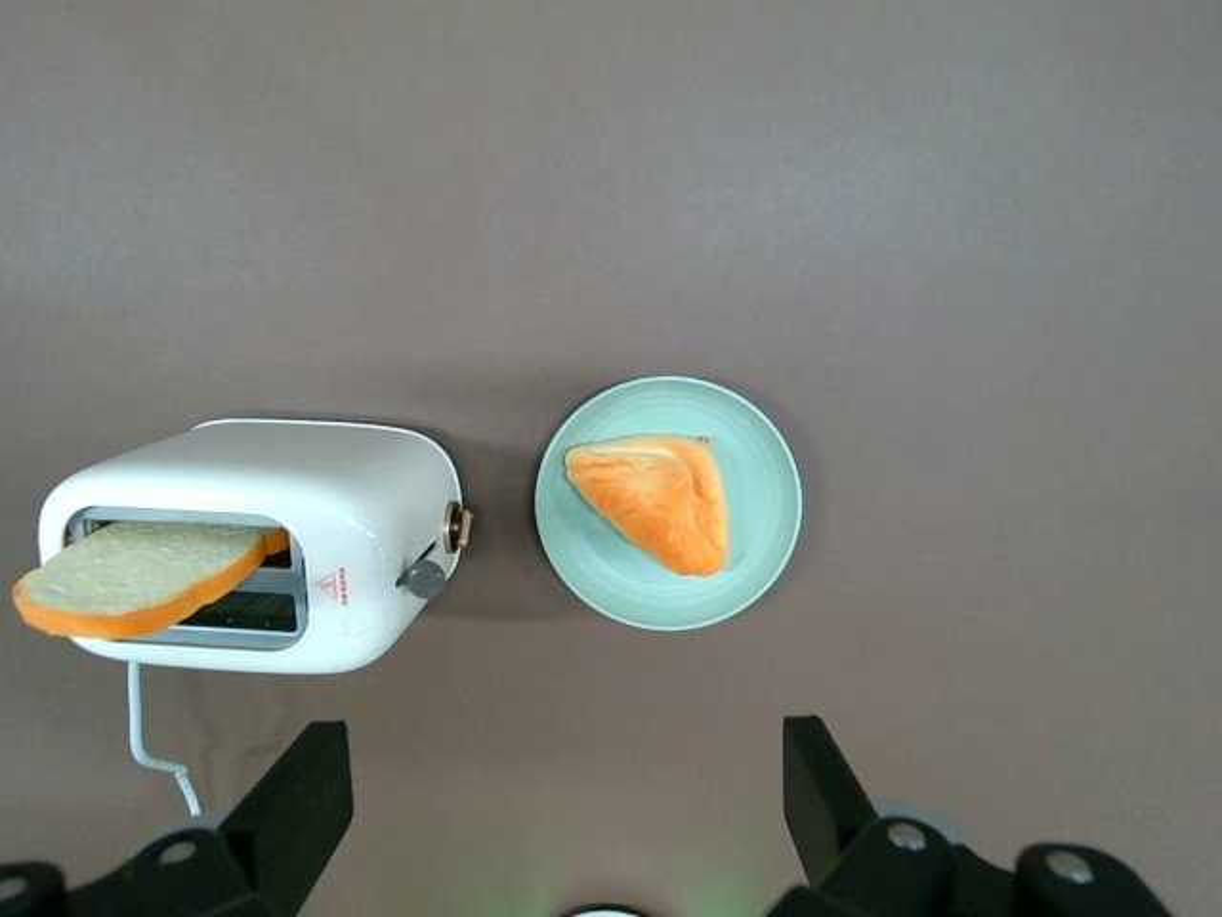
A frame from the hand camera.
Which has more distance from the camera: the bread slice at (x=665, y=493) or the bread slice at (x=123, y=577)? the bread slice at (x=665, y=493)
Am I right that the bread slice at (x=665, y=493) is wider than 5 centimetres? yep
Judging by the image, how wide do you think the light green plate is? 20.0 centimetres
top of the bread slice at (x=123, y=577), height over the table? 23.2 centimetres
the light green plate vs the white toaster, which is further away the light green plate
